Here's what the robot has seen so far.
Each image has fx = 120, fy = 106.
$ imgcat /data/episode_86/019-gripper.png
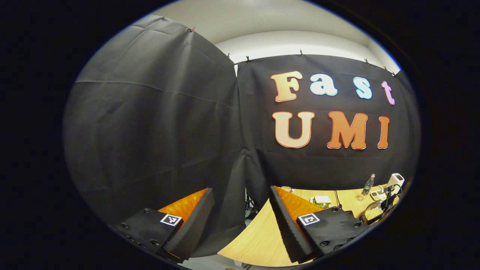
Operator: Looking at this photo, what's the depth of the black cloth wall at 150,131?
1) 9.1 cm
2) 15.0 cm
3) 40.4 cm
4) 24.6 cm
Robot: 3)
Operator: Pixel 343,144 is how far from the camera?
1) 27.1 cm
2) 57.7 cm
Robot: 2)
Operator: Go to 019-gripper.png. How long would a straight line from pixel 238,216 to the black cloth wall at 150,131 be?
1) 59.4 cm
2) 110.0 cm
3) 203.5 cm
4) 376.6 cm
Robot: 2)
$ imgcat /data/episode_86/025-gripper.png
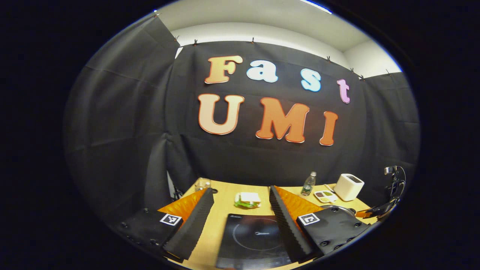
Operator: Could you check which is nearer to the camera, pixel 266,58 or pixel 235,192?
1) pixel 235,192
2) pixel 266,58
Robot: 1)
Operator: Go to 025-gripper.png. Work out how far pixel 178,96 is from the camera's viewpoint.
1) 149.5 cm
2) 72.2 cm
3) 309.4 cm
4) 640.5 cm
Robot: 2)
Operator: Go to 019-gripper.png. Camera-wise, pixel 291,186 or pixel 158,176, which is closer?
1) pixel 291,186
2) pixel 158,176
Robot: 2)
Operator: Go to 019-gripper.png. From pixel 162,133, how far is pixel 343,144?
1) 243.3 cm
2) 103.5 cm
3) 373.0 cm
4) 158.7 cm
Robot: 2)
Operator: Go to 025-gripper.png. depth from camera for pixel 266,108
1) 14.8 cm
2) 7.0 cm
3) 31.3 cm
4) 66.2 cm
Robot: 4)
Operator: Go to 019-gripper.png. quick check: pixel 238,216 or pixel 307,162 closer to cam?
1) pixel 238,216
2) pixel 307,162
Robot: 2)
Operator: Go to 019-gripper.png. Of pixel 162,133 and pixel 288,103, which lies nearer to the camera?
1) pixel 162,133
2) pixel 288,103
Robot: 1)
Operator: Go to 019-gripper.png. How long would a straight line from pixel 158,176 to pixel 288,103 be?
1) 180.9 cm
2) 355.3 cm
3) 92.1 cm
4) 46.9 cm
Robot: 3)
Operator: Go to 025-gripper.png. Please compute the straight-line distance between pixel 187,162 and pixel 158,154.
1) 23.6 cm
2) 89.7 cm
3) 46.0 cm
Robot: 1)
